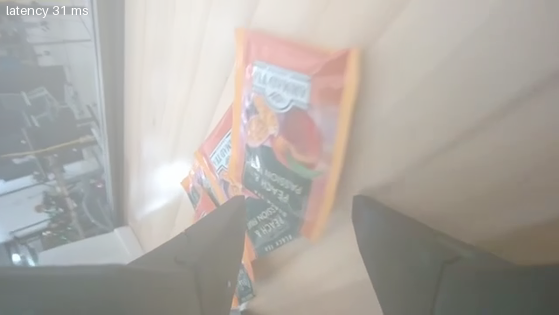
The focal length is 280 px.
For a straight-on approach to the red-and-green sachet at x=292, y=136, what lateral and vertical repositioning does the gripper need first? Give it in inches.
0.2 inches left / 1.0 inches up
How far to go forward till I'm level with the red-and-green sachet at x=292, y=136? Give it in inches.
0.5 inches
